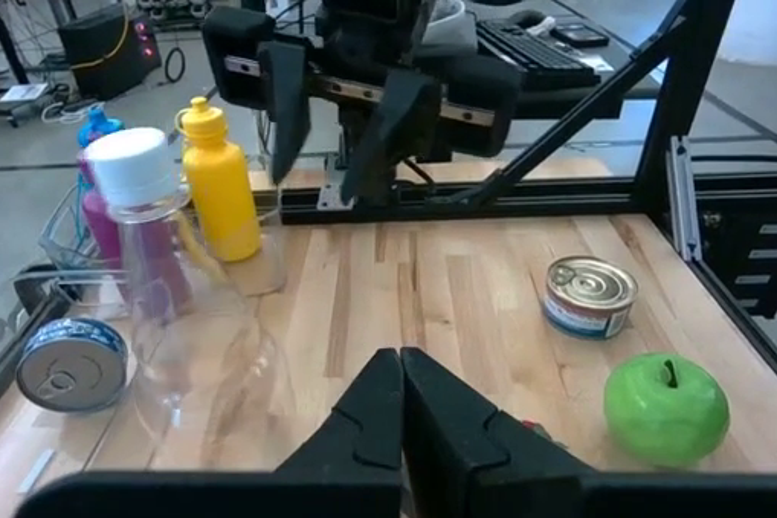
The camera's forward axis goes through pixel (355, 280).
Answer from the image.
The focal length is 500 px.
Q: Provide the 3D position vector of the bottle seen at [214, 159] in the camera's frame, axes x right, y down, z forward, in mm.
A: (-157, -134, 552)
